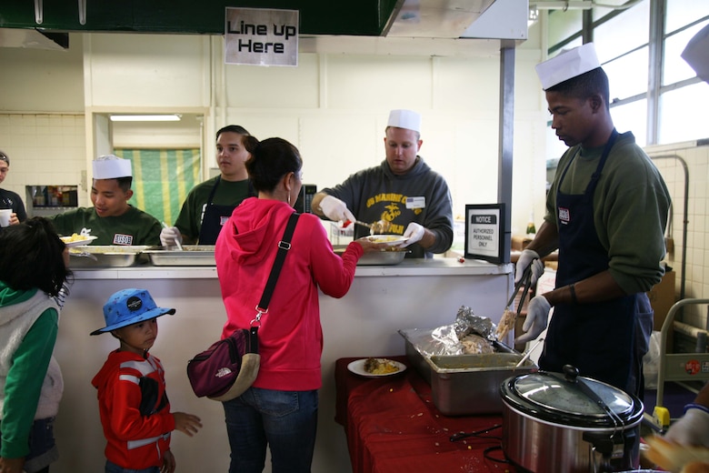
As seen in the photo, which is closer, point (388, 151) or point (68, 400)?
point (68, 400)

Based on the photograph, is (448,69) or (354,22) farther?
(448,69)

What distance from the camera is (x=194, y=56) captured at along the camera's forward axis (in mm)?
5949

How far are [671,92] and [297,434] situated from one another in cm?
497

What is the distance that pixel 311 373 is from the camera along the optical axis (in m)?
1.63

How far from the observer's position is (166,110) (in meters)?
5.95

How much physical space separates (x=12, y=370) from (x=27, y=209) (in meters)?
5.66

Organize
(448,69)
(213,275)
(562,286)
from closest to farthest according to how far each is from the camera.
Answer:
(562,286)
(213,275)
(448,69)

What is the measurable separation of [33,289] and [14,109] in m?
5.79

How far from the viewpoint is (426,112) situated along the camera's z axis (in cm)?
621

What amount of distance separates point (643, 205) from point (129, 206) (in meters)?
2.54

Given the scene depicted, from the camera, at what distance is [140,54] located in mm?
5898

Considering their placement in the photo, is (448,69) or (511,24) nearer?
(511,24)

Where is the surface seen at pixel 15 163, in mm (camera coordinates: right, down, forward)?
(-4281, -925, 6359)

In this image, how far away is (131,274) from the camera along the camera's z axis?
2.10 metres

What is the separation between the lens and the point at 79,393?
2.17m

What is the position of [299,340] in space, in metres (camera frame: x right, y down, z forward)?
(-0.18, 0.33, 1.62)

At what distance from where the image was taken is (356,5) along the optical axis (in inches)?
92.1

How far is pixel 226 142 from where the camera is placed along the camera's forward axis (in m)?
2.90

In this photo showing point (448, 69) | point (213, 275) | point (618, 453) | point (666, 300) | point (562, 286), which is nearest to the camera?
point (618, 453)

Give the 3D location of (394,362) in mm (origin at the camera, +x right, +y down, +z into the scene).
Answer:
(165, 512, 2047)

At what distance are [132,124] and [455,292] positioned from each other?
224 inches

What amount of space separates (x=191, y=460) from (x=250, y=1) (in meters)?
2.11
